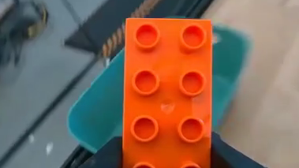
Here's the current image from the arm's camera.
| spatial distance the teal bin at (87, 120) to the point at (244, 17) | 31 centimetres. |
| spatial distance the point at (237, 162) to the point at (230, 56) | 27 centimetres. |
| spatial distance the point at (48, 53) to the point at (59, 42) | 13 centimetres. |
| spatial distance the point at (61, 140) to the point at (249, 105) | 134 centimetres. |
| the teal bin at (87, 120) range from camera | 30 centimetres. |
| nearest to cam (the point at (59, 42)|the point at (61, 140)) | The point at (61, 140). |
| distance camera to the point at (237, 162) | 8 centimetres. |
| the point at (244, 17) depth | 43 centimetres. |
